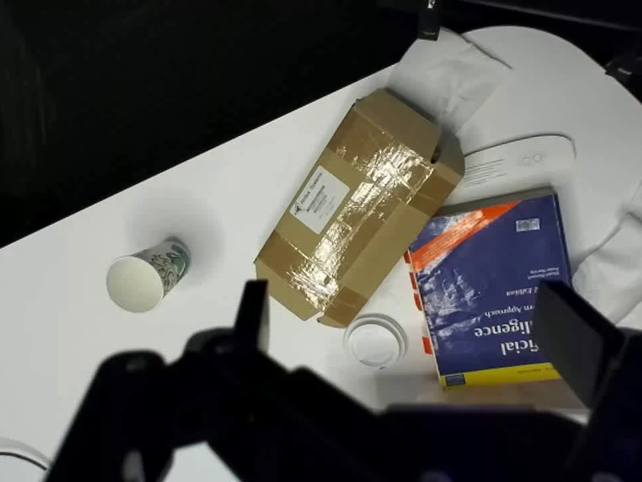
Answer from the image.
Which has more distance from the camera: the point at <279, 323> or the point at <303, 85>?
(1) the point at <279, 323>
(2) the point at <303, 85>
(2) the point at <303, 85>
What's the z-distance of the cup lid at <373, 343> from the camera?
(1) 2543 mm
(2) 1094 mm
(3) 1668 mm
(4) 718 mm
(4) 718 mm
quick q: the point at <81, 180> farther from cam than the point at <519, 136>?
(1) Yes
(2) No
(1) Yes
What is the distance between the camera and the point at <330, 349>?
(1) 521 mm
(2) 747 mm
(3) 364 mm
(2) 747 mm
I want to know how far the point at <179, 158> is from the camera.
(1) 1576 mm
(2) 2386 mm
(1) 1576 mm
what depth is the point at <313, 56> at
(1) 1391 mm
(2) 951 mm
(1) 1391 mm
